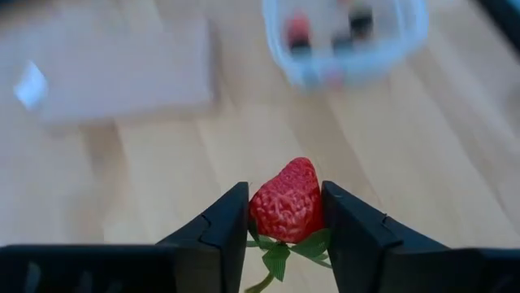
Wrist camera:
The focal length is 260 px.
Query: Set the gripper width for the red strawberry: how wide is it?
Result: 1.1 inches
